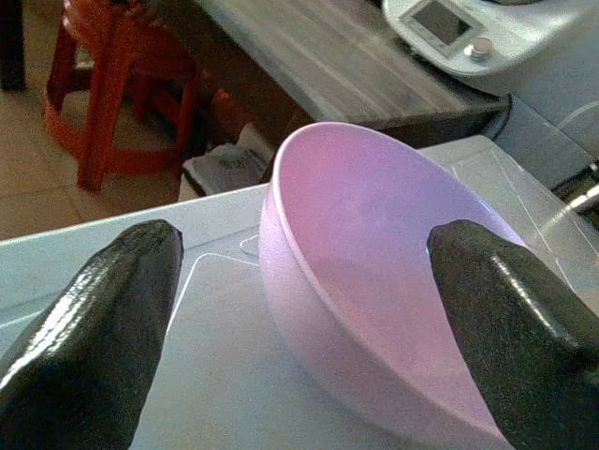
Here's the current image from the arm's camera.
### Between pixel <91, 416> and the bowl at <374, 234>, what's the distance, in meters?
Roughly 0.168 m in a straight line.

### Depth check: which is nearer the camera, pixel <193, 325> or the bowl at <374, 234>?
Pixel <193, 325>.

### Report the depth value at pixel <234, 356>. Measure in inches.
It's 5.7 in away.

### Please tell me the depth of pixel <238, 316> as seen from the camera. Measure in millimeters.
The depth is 157 mm.

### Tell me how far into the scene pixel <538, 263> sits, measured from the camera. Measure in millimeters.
It's roughly 70 mm from the lens.

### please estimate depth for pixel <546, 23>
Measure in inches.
22.9 in.

